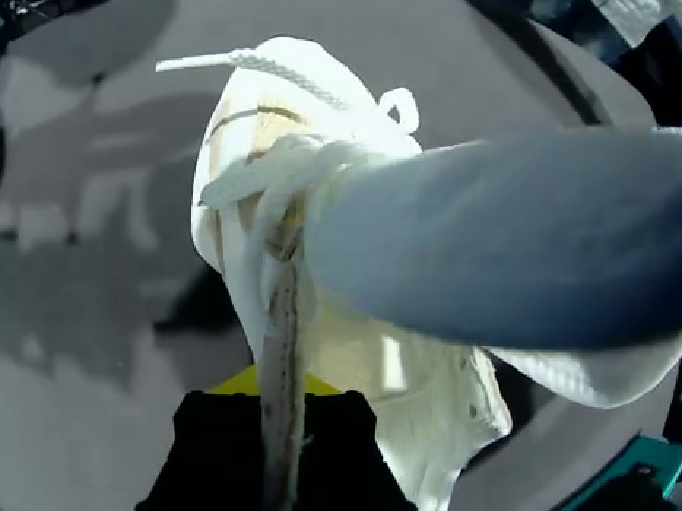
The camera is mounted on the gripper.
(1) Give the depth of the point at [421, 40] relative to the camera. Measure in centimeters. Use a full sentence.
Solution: The point at [421, 40] lies at roughly 21.4 cm from the camera.
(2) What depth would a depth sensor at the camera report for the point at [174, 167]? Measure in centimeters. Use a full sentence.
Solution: The range from the camera to the point at [174, 167] is 16.8 cm.
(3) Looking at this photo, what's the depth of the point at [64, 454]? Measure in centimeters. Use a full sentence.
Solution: From the lens, the point at [64, 454] is about 12.5 cm away.
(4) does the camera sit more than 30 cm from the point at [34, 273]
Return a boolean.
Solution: false
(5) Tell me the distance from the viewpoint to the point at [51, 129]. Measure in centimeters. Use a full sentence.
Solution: The photo places the point at [51, 129] at a depth of 15.0 cm.
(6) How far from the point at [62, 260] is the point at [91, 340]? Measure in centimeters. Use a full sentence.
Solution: The point at [62, 260] lies at a distance from the point at [91, 340] of about 6.0 cm.
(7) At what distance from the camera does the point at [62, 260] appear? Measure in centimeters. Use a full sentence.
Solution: The photo places the point at [62, 260] at a depth of 14.5 cm.
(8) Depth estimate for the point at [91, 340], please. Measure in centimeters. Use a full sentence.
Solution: From where the picture was taken, the point at [91, 340] is about 14.5 cm away.
